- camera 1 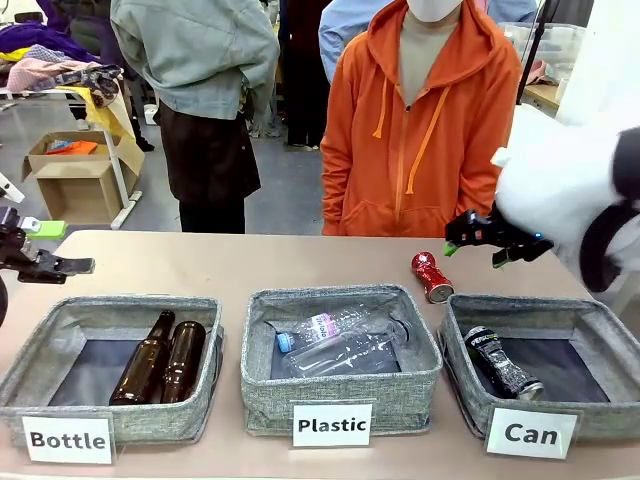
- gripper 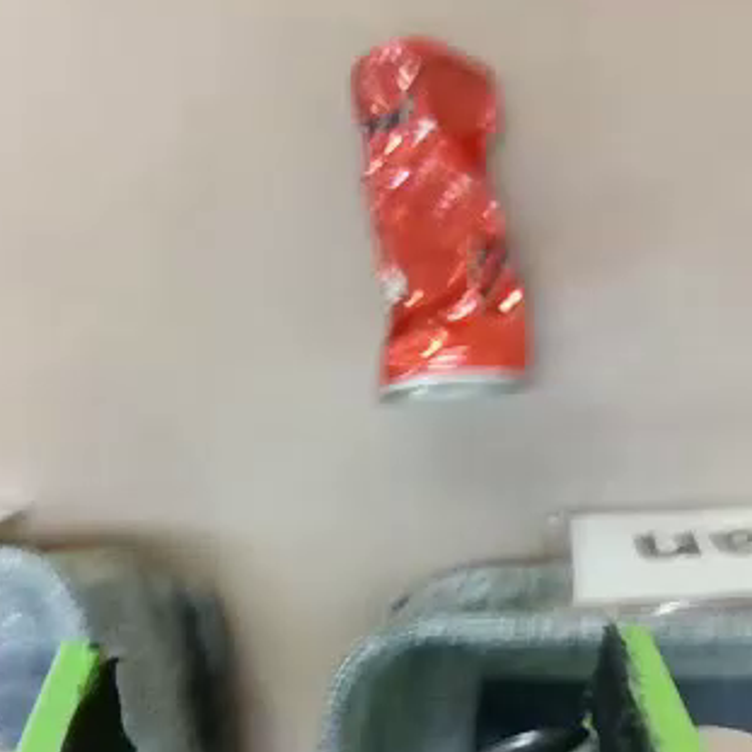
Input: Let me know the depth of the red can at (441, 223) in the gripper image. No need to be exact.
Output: Depth: 282 mm.
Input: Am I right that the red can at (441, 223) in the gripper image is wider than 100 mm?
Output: no
